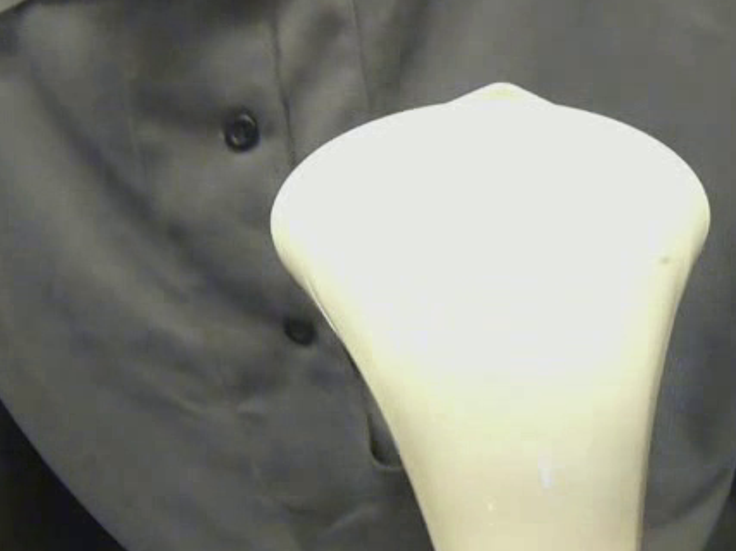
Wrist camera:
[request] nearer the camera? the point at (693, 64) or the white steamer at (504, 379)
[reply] The white steamer at (504, 379)
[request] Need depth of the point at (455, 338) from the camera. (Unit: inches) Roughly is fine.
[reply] 4 in
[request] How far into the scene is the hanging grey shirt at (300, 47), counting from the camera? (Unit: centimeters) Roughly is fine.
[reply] 22 cm
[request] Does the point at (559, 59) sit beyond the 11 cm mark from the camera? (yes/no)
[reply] Yes
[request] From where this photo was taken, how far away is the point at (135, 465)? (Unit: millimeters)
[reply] 319 mm
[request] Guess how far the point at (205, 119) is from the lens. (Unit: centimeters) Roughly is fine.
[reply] 24 cm
